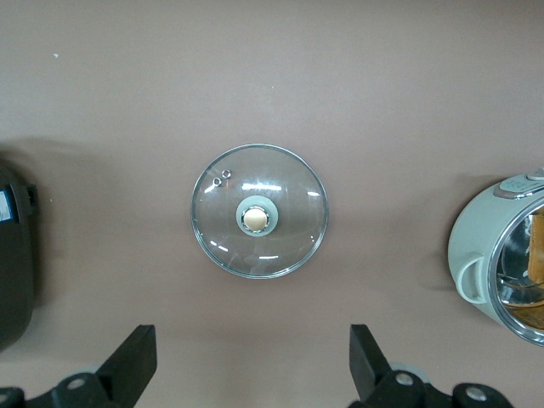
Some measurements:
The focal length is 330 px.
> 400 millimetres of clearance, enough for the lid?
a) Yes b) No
a
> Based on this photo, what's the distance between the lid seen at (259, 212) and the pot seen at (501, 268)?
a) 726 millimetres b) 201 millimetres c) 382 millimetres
c
